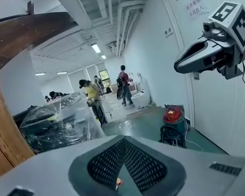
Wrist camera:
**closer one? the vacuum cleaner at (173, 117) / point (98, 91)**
the vacuum cleaner at (173, 117)

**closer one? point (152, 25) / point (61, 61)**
point (152, 25)

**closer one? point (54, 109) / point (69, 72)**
point (54, 109)

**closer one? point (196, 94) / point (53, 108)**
point (53, 108)

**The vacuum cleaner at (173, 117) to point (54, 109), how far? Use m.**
1.32 m

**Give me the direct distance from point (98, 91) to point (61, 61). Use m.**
2.71 m

